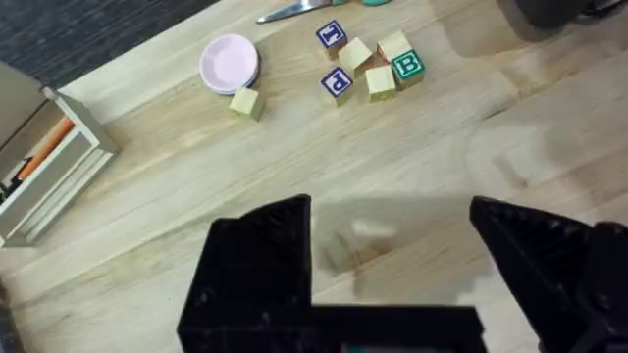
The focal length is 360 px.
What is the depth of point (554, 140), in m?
0.39
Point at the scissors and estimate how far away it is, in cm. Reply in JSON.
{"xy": [280, 14], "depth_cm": 48.1}
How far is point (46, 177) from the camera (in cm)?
47.4
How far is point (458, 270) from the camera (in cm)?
38.9
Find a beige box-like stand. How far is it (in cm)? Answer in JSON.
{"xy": [79, 157], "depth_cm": 48.7}
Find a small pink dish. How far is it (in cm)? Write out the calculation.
Location: (230, 62)
Edges: (207, 85), (250, 42)
Apparent span = √((250 − 207)² + (85 − 42)²) = 61 px
Real span ≈ 8.0 cm
Distance from the camera = focal length × real span / apparent span = 360 × 8.0 / 61 = 47.2 cm
